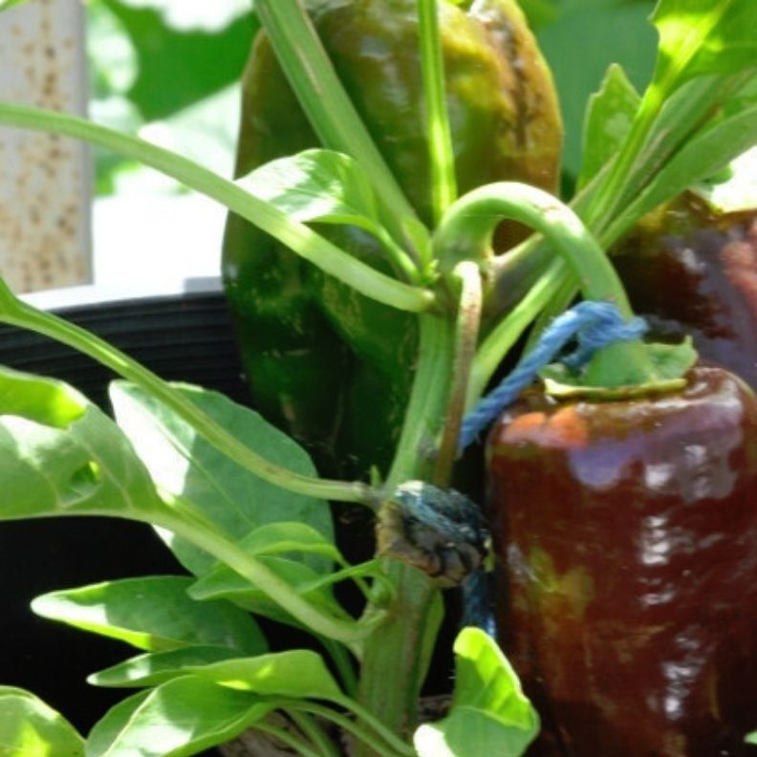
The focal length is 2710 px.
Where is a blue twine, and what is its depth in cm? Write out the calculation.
Location: (546, 349)
Endpoints: (459, 434), (617, 310)
Apparent span = √((617 − 459)² + (434 − 310)²) = 201 px
Real span ≈ 4.0 cm
Depth = focal length × real span ÷ apparent span = 2710 × 4.0 ÷ 201 = 53.9 cm
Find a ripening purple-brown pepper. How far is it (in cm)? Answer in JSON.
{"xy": [661, 641], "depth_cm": 53.6}
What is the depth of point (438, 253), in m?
0.541
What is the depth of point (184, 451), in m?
0.568
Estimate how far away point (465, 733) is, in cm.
49.1
